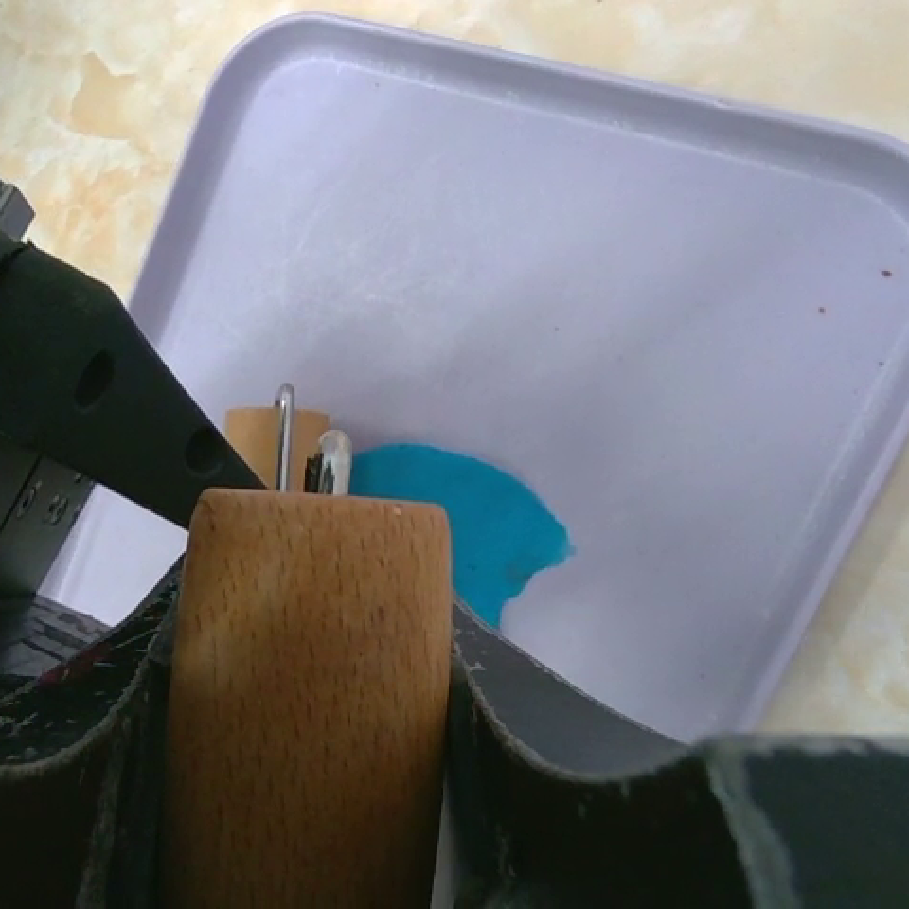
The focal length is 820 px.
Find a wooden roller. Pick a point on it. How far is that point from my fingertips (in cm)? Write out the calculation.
Where the fingertips would meet: at (314, 573), depth ≈ 14.9 cm
Wooden roller: at (315, 595), depth ≈ 8.5 cm
Ahead = object depth - fingertip depth = 8.5 - 14.9 = -6.4 cm
Right of the fingertips ≈ 0.2 cm
Down from the fingertips ≈ -0.6 cm
Total distance = √(ahead² + right² + down²) = √((-6.4)² + 0.2² + (-0.6)²) = 6.4 cm
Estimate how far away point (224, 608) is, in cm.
8.6
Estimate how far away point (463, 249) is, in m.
0.24
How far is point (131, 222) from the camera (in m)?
0.30
